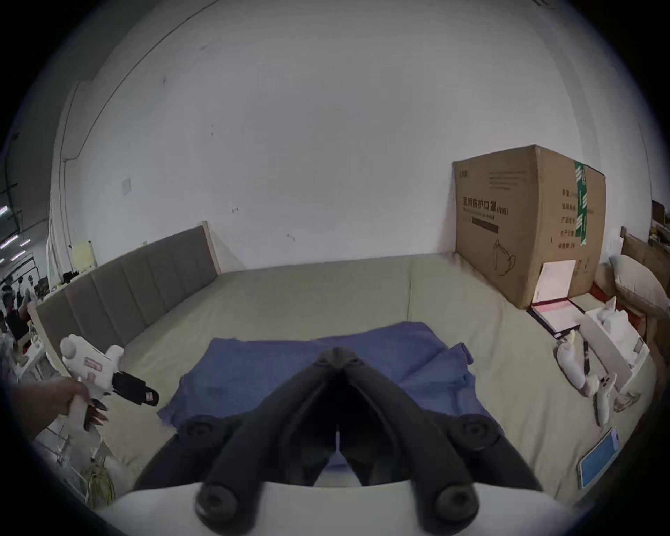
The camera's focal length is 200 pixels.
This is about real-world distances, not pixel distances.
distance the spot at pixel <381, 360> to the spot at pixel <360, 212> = 78.1 cm.
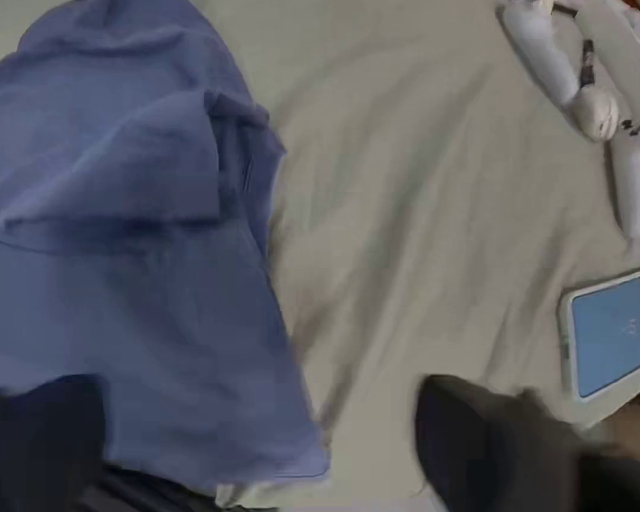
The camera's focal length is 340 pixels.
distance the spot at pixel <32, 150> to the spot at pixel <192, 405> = 22.2 cm.
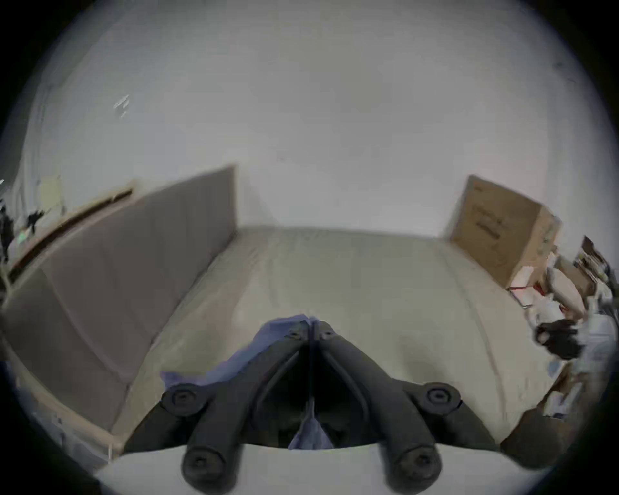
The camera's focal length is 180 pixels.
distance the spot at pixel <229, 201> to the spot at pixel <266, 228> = 27.7 cm.
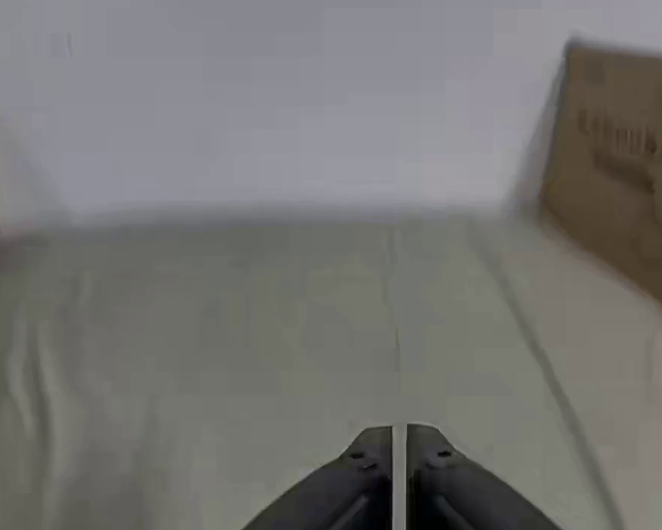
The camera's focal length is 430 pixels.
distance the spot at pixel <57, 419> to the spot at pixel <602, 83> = 125.3 cm.
